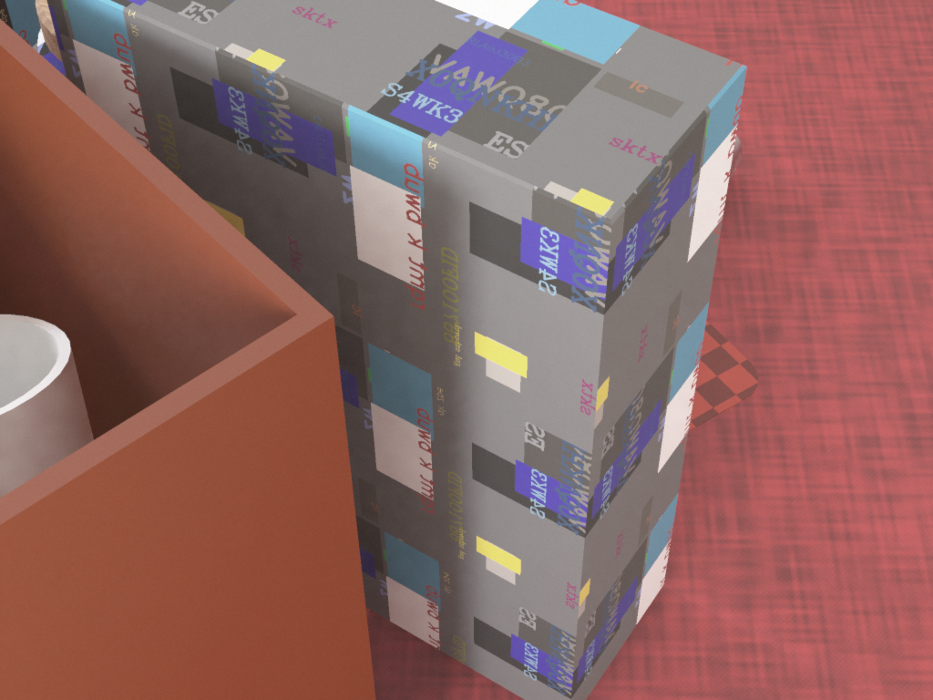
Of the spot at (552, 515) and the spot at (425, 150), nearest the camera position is the spot at (425, 150).
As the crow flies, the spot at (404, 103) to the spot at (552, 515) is 0.123 m.
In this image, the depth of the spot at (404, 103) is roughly 0.344 m.
